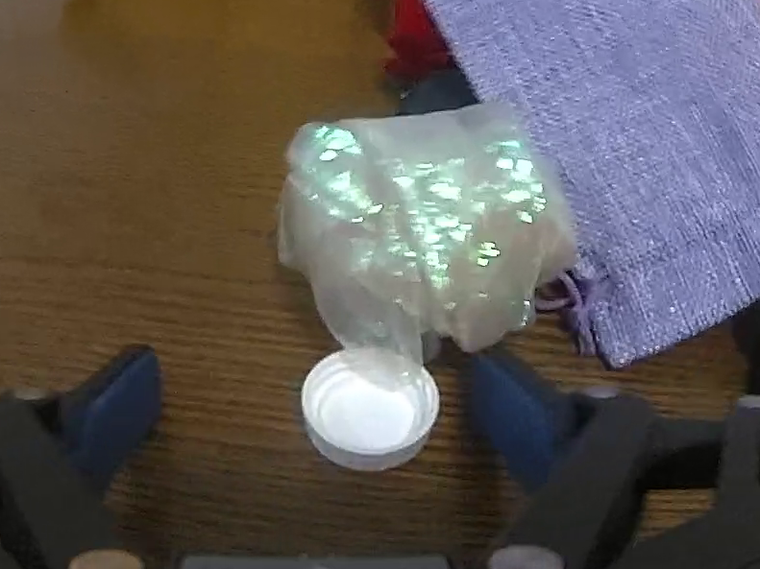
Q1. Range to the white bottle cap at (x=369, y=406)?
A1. 151 mm.

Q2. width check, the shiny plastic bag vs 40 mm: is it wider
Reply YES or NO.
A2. YES.

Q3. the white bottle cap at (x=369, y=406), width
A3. 30 mm.

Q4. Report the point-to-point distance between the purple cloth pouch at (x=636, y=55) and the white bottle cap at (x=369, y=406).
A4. 128 mm.

